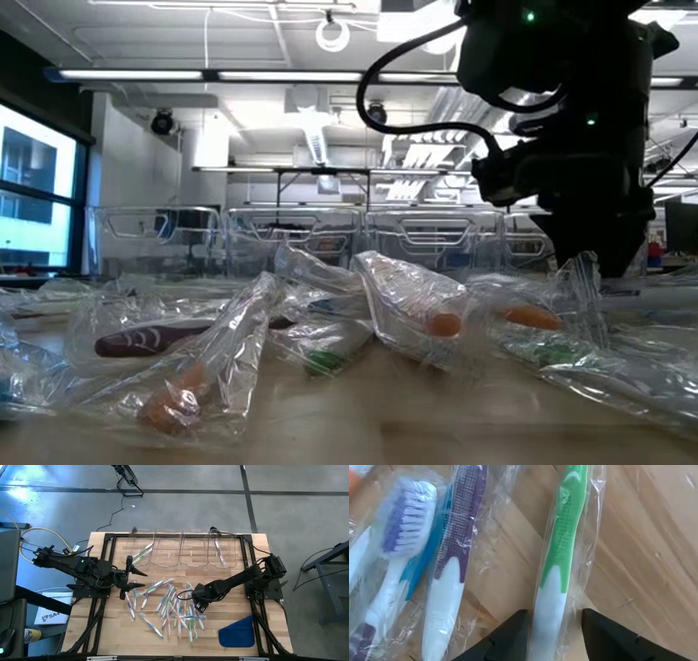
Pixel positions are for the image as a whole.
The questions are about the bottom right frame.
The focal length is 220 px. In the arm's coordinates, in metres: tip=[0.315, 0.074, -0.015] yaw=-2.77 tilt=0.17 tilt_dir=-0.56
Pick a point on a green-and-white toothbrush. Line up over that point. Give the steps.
Green-and-white toothbrush: at (555, 572)
Where the gripper would land: (558, 615)
Error right in the picture ≈ -0.002 m
Error up in the picture ≈ 0.026 m
Picture right, in the arm's axes = (cos(yaw), sin(yaw)) = (cos(-2.77), sin(-2.77)) = (-0.932, -0.363)
Picture up, in the arm's axes = (-sin(yaw), cos(yaw)) = (0.363, -0.932)
Move = error right * picture right + error up * picture up = -0.002 * (-0.932, -0.363) + 0.026 * (0.363, -0.932) = (0.011, -0.024) m
Goal = tip + move = (0.315, 0.074) + (0.011, -0.024) = (0.326, 0.050) m
Distance to move = sqrt(0.011^2 + (-0.024)^2) = 0.026 m
Lined up to begin with (within 0.02 m)? 0.026 >= 0.02, so no
